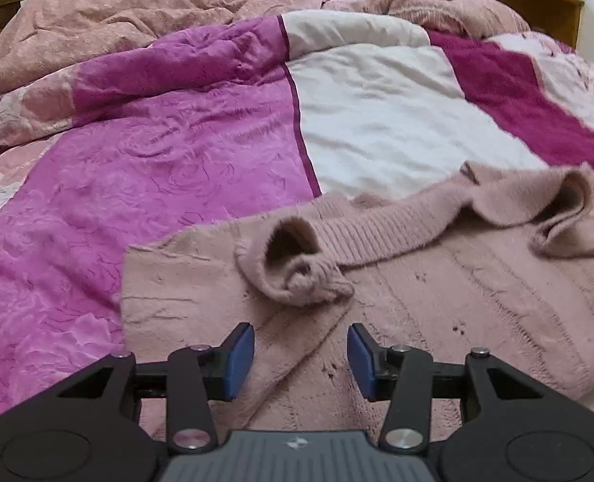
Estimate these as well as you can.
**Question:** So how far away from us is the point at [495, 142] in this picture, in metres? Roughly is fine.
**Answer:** That's 0.39 m.

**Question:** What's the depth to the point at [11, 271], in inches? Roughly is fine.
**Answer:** I'd estimate 10 in.

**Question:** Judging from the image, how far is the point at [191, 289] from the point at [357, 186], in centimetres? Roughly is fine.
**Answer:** About 18 cm.

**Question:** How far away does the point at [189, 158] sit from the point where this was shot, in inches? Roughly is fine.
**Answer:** Roughly 16 in.

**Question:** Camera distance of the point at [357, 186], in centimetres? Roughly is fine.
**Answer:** The camera is 33 cm from the point at [357, 186].

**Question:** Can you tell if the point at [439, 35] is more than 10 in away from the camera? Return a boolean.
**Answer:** True

